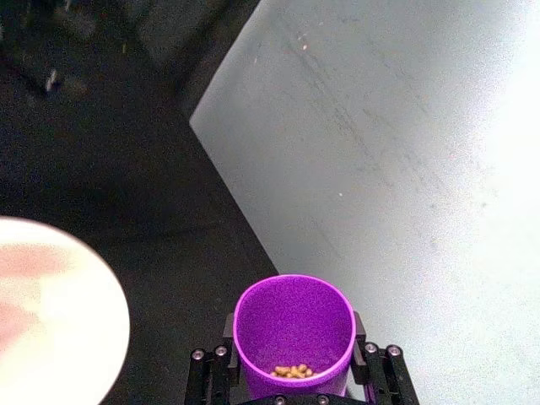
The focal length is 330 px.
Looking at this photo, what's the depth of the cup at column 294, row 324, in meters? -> 0.165 meters.
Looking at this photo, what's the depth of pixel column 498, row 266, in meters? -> 0.569 meters.
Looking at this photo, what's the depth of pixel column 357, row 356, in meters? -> 0.137 meters.
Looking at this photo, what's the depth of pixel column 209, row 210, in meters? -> 0.463 meters.
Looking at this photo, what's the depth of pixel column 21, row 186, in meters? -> 0.314 meters.
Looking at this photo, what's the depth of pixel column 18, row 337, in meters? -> 0.226 meters.
